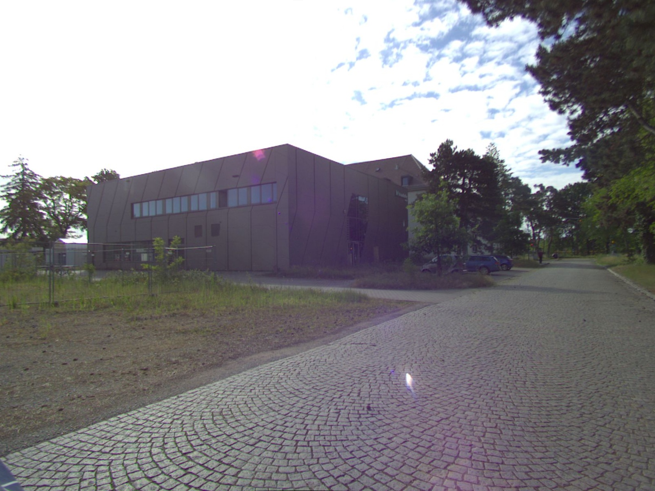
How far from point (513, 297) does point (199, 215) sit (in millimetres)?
29361

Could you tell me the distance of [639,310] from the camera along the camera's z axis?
11035 mm

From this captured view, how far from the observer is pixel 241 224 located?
34624 mm

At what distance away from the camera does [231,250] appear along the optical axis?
115 feet

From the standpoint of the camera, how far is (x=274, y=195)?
37.4 meters

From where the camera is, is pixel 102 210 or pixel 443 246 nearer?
pixel 443 246

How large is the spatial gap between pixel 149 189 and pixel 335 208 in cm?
1943

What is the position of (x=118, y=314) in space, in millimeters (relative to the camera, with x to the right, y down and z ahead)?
(-5643, 1816, 10646)

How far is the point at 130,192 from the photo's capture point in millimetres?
42769

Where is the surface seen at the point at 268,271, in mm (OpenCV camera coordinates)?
(-4801, 2019, 32852)

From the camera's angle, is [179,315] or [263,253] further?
[263,253]

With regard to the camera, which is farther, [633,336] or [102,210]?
[102,210]

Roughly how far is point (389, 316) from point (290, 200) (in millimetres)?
23082

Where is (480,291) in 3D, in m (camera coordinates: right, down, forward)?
(6.45, 1.87, 17.76)

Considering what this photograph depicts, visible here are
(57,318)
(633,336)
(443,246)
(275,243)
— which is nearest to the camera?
(633,336)

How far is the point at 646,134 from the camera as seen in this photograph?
15.4 meters

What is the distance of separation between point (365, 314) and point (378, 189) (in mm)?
37580

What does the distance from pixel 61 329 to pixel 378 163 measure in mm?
74677

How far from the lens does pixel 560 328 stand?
27.7ft

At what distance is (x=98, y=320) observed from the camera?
31.6ft

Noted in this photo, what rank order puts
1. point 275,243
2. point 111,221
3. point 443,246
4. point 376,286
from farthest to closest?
point 111,221 → point 275,243 → point 443,246 → point 376,286

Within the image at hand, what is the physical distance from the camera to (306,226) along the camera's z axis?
34138mm

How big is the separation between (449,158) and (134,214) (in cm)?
4155
